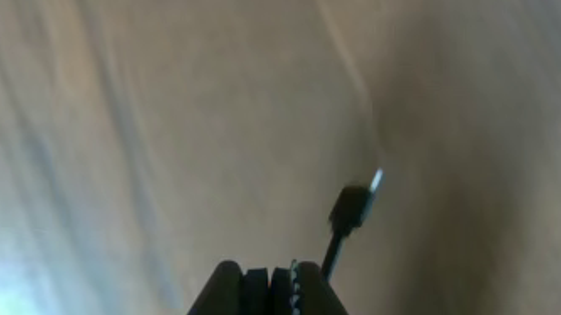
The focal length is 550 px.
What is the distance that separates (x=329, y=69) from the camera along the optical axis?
0.46 meters

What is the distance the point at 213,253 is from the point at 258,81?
13.9cm

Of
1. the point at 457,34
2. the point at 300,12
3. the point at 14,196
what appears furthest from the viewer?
the point at 457,34

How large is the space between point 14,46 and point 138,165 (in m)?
0.13

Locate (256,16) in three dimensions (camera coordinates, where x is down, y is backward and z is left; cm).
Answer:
(-11.9, -45.1, 2.0)

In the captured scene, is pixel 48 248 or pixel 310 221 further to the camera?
pixel 310 221

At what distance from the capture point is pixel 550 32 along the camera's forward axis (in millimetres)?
525

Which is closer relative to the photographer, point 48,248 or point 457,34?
point 48,248

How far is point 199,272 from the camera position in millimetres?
404

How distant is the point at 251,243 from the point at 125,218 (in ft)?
0.31

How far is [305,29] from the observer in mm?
461

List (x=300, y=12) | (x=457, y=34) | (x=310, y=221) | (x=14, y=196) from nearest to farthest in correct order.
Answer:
(x=14, y=196) < (x=310, y=221) < (x=300, y=12) < (x=457, y=34)

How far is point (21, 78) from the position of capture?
395 mm

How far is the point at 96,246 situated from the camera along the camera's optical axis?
0.39m

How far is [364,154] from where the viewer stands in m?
0.45

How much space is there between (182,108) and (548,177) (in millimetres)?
326

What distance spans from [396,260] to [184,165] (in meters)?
0.18

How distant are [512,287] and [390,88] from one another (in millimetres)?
191

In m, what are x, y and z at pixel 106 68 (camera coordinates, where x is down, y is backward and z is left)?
(-0.069, -0.412, 0.133)

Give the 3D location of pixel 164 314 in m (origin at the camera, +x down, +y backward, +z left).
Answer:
(0.108, -0.394, 0.082)

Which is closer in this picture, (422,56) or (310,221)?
(310,221)

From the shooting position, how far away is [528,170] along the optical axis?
489mm

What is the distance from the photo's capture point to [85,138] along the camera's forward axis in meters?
0.40
